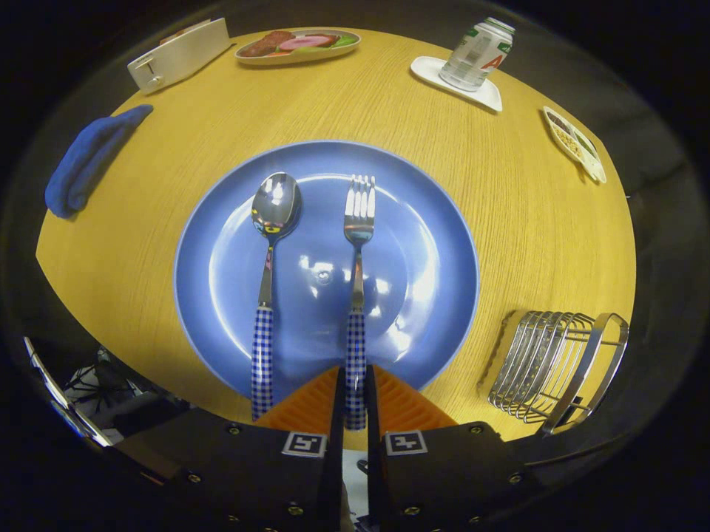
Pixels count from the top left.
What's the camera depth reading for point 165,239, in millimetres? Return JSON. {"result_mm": 159}
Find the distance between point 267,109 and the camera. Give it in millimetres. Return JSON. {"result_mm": 185}
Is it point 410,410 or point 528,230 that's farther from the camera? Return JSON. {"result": "point 528,230"}
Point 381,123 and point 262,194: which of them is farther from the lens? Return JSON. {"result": "point 381,123"}
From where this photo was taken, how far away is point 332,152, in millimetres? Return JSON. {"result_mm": 162}
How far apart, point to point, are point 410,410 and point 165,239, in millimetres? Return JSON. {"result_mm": 223}
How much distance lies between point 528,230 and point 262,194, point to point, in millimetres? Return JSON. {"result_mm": 244}
